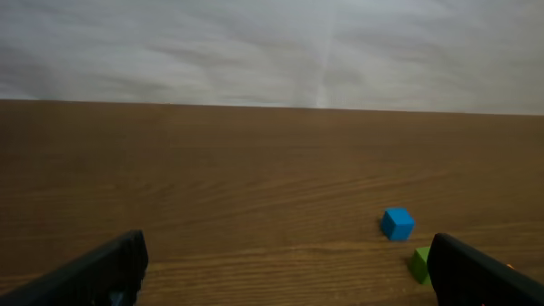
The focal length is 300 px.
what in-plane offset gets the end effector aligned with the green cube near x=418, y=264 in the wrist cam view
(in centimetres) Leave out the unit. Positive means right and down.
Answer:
(13.1, 17.6)
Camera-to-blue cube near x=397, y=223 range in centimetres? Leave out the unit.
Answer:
34.3
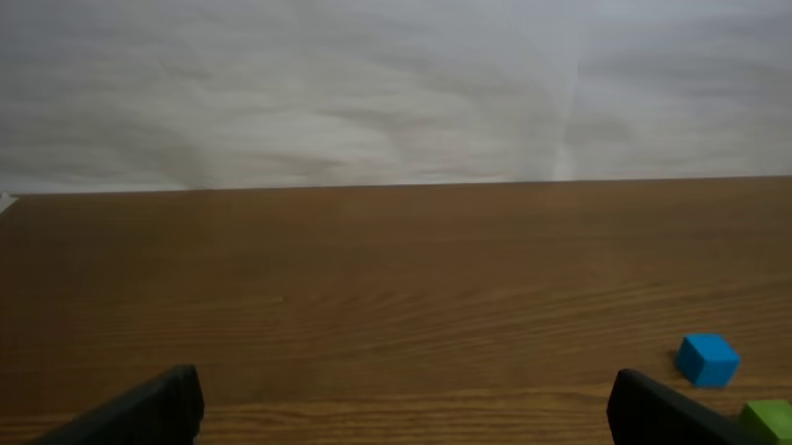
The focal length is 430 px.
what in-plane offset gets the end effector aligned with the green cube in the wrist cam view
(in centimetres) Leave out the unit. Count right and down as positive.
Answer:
(21.9, 14.0)
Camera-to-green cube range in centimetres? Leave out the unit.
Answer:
25.7
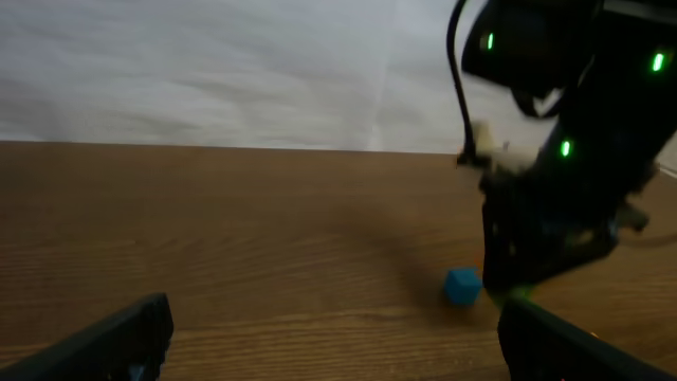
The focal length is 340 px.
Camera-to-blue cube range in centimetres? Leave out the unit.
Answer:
34.3
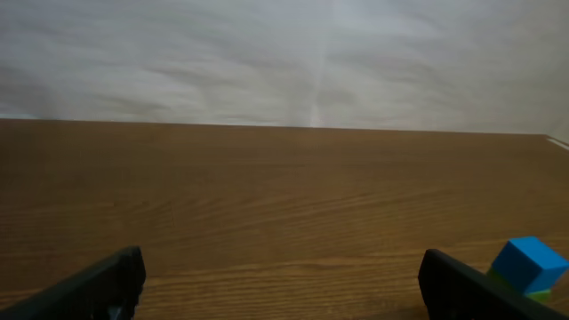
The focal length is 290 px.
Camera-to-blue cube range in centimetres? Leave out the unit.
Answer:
25.2
